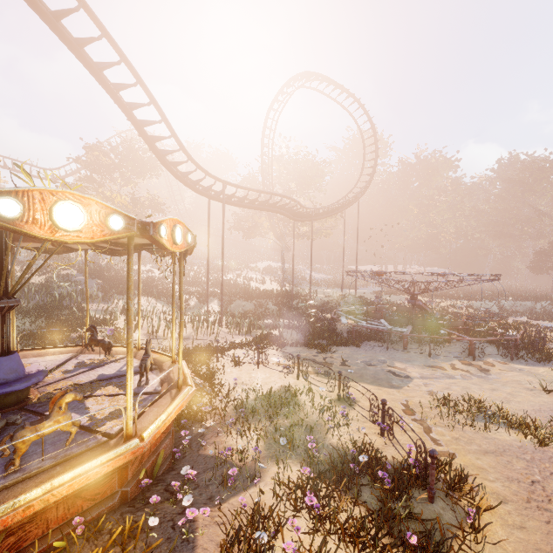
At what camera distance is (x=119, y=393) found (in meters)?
6.39

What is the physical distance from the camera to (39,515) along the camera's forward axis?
12.4ft

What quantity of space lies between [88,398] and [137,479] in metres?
2.21

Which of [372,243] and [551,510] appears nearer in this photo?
[551,510]

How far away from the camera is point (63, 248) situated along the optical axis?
8167 millimetres

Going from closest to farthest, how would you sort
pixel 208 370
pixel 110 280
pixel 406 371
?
pixel 208 370 → pixel 406 371 → pixel 110 280

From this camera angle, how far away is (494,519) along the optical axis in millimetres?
4787

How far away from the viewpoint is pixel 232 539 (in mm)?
4366

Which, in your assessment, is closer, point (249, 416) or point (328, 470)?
point (328, 470)

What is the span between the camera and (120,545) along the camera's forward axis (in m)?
3.95

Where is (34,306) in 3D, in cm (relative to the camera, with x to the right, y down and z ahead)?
(-1459, 182, 1682)

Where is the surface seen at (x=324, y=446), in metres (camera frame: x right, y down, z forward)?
(1.18, 4.13, 6.78)

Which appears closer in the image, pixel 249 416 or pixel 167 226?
pixel 167 226

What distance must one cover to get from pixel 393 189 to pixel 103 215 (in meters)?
86.6

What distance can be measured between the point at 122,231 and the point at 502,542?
758cm

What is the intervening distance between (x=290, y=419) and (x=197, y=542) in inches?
164

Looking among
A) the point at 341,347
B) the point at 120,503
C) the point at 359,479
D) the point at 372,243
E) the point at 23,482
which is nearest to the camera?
the point at 23,482

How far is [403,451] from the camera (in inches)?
258

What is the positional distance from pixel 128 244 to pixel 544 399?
13.3 m

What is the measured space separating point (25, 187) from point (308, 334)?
16516mm

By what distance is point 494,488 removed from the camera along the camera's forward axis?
5487mm

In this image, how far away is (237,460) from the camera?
262 inches

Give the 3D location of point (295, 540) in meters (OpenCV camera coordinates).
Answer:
(0.30, 4.15, 4.38)
